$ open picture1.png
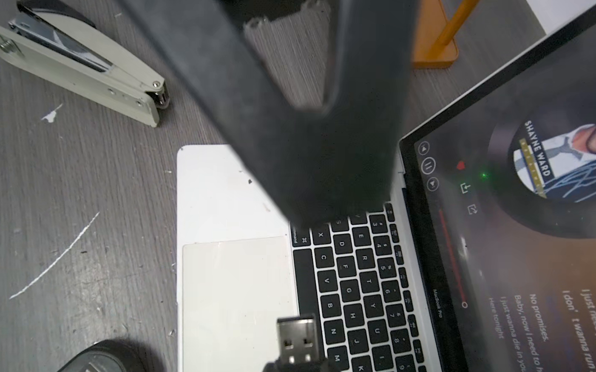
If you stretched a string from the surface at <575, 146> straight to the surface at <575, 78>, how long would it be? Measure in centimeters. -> Somewhere around 3.9 centimetres.
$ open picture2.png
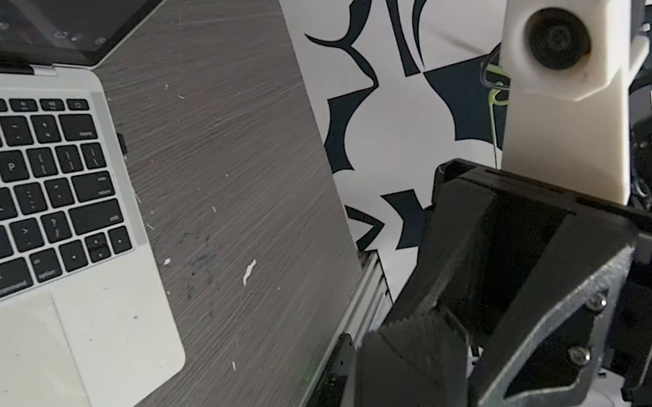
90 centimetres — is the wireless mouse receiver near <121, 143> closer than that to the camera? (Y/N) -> Y
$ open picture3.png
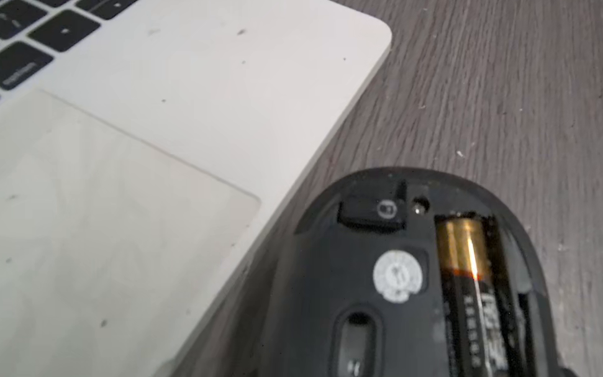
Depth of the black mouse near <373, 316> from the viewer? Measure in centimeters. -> I'd say 8.0 centimetres.
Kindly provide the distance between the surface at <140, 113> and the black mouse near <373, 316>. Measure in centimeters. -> Looks like 10.4 centimetres.
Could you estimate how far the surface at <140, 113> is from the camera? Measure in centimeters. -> I'd say 14.9 centimetres.
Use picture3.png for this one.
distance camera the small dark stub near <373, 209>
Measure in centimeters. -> The depth is 9.1 centimetres.
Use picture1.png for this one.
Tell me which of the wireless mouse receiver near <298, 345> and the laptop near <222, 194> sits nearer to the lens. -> The wireless mouse receiver, it seems.
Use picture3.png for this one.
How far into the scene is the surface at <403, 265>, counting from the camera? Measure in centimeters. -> Its depth is about 8.4 centimetres.
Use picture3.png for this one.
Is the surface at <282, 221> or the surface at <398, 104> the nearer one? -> Pretty sure it's the surface at <282, 221>.
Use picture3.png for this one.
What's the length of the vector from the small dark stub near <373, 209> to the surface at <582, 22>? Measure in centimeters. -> Around 16.4 centimetres, point to point.
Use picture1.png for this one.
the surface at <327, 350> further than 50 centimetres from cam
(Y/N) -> N
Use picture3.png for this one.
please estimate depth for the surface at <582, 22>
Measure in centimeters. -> It's roughly 17.2 centimetres from the lens.
